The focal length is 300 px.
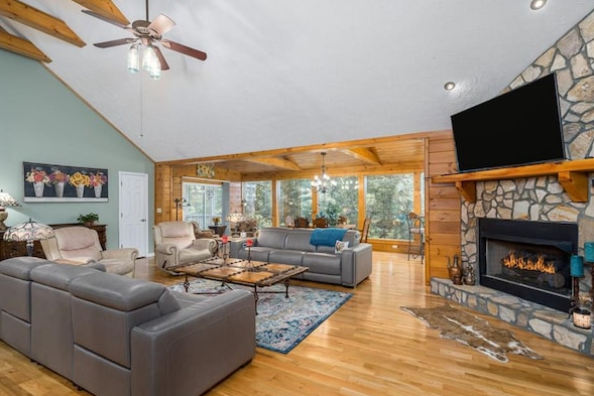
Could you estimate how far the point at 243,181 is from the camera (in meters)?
10.8

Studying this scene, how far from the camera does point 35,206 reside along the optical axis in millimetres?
5593

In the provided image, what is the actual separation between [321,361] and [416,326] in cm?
125

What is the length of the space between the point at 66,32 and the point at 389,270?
674 cm

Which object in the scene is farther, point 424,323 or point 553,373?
point 424,323

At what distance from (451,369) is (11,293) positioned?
11.9 ft

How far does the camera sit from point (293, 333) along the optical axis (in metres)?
3.00

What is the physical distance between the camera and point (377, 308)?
371cm

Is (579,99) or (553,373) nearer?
(553,373)

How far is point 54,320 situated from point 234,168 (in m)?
8.14

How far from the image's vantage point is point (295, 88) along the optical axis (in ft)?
14.7

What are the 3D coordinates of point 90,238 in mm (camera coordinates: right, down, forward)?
(-3273, 639, 4734)

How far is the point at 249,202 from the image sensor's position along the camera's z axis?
426 inches

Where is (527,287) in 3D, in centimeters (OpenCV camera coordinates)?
(257, 100, 339)

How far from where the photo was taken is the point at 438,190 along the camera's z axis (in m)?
4.62

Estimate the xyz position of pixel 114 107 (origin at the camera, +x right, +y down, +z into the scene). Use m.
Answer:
(-3.74, -1.86, 6.14)

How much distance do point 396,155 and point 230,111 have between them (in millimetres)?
4261

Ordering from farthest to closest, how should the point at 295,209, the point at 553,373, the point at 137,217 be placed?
the point at 295,209 → the point at 137,217 → the point at 553,373

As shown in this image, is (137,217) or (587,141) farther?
(137,217)

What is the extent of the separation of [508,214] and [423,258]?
334 cm

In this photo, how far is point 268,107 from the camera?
5025 millimetres

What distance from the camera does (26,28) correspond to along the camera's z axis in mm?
4935

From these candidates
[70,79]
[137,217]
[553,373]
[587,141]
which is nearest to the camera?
[553,373]
